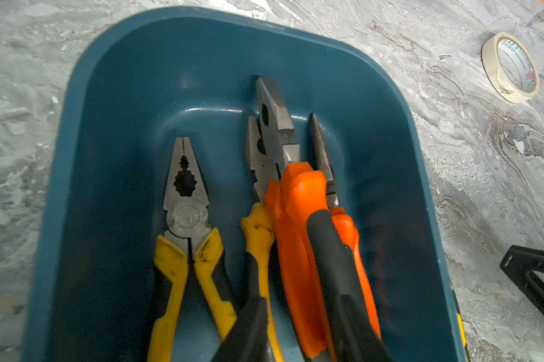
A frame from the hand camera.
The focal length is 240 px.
### From the tips of the fingers, how far forward along the approach axis is the teal storage box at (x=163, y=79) (centimeters)? Format: JSON
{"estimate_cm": 7.3}

### Tell me how much farther the gripper must advance to line up with the tape roll. [centimeters] Format: JSON
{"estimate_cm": 30.4}

### What vertical correction in the tool frame aligns the tool tip with the teal storage box (centimeters)? Format: JSON Use signs: + is up.
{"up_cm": 7.2}

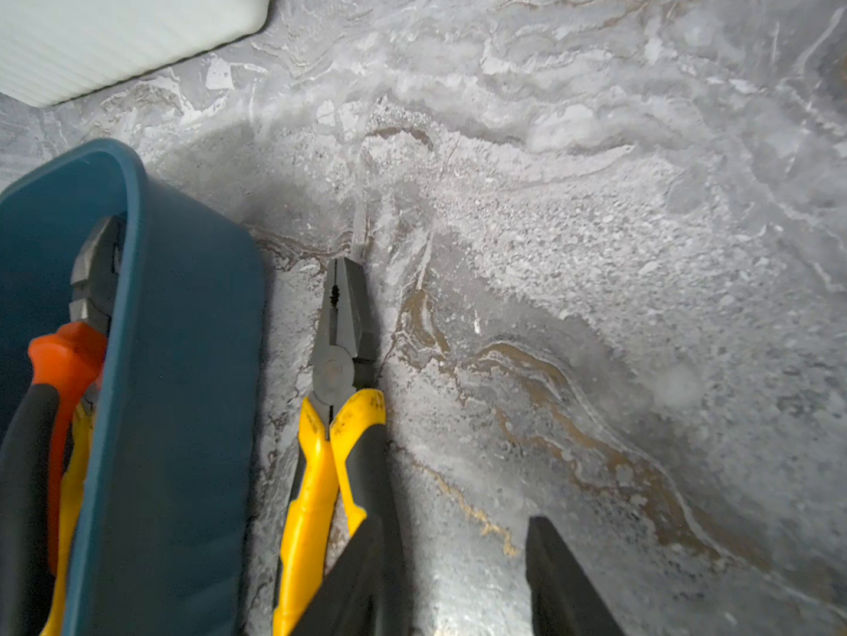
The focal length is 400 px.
### From the tips of the fingers, how far forward along the approach axis is the yellow pliers at (x=343, y=462) (centimeters)? Format: JSON
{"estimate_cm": 4.0}

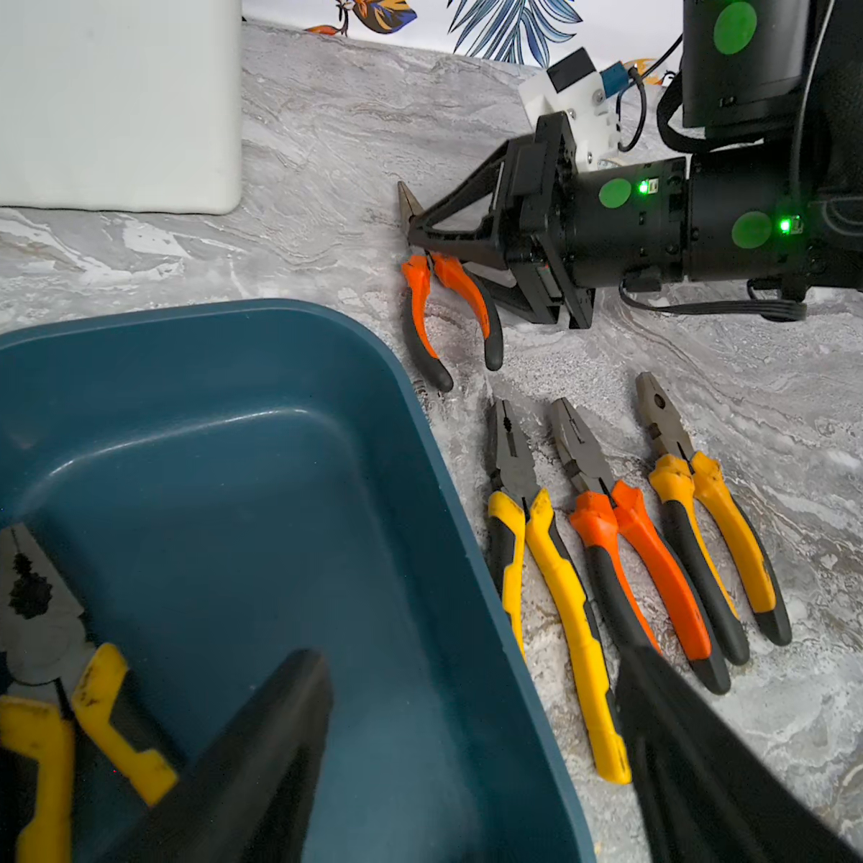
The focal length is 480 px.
### From the tips of the fingers, how far forward along the approach axis is the yellow pliers at (x=70, y=675) (centimeters)? Format: JSON
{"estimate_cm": 4.2}

